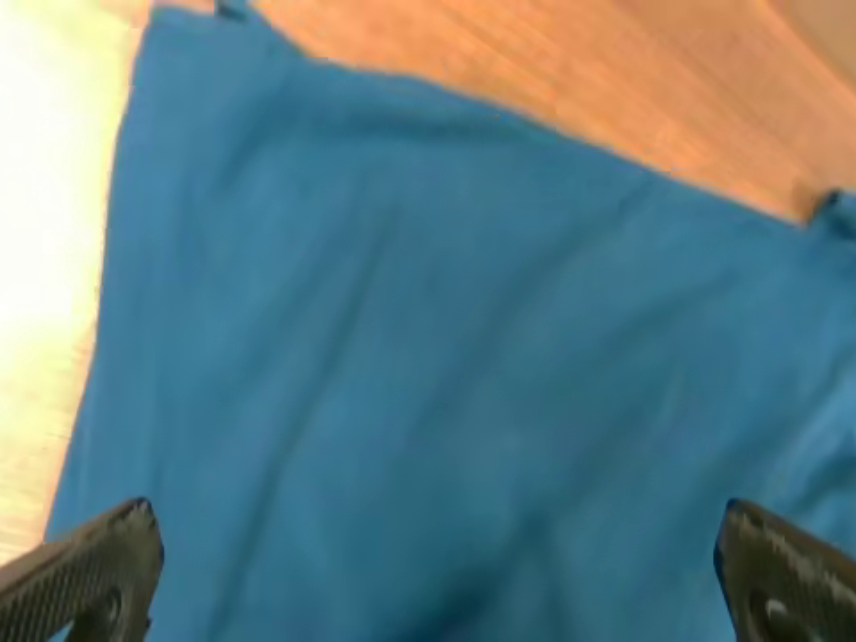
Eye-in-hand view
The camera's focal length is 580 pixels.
the blue garment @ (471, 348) depth along approach from fingertips (cm):
17
the blue garment left/right of gripper:
right
